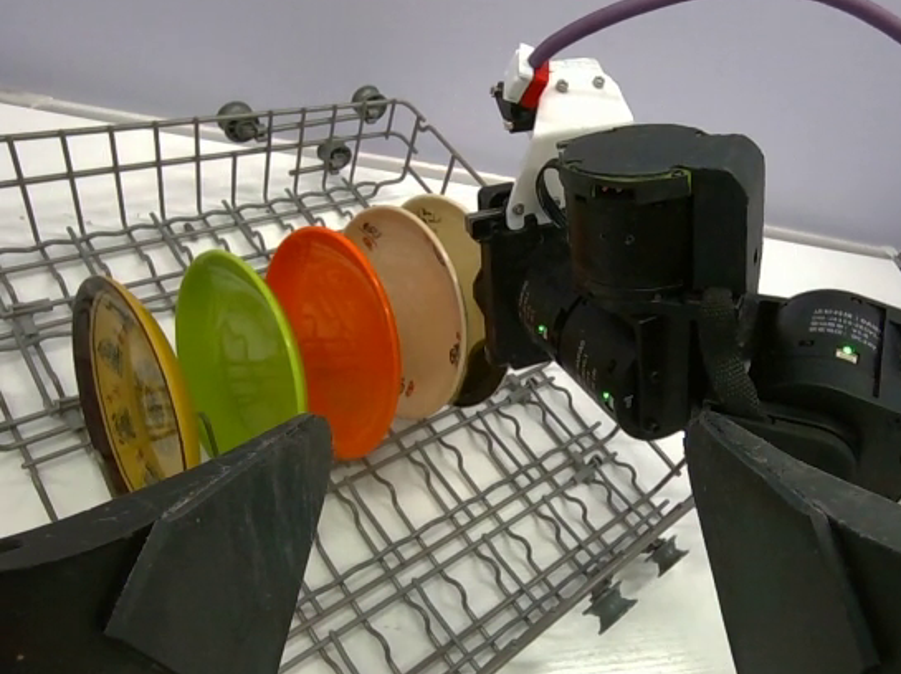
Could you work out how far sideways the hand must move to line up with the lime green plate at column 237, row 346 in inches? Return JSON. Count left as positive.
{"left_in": 6.8}
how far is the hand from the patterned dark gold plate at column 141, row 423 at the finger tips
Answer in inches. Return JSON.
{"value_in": 12.2}
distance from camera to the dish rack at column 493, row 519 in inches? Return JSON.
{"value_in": 18.1}
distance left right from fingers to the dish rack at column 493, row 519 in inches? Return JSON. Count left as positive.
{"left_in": 0.9}
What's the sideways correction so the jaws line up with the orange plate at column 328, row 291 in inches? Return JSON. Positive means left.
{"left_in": 4.9}
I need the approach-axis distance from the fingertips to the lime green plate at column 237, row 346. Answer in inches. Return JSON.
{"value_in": 6.6}
